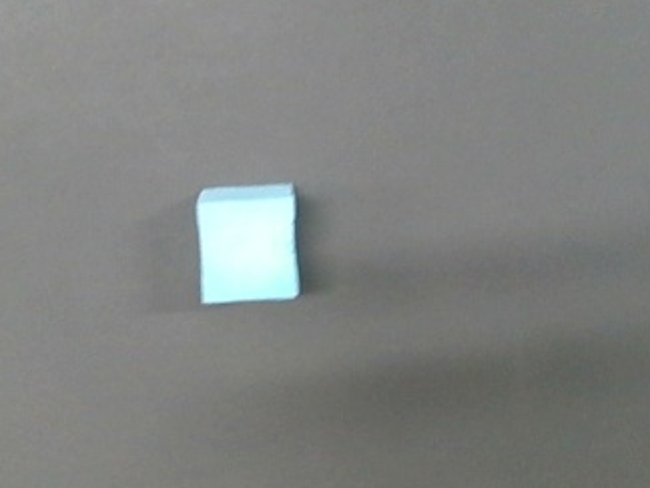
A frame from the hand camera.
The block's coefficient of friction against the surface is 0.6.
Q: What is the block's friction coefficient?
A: It is 0.6.
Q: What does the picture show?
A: A small light blue block sits alone on a plain grey surface.
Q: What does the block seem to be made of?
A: It looks like it could be foam, though the blurry image makes it hard to be sure.
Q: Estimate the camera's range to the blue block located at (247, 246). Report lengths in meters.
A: The depth is 0.462 meters.
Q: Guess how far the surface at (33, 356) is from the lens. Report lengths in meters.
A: The camera is 0.535 meters from the surface at (33, 356).
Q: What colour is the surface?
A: The surface is grey.
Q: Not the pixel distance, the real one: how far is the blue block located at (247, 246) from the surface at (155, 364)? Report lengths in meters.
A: About 0.138 meters apart.
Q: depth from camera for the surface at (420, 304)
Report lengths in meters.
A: Estimated at 0.544 meters.
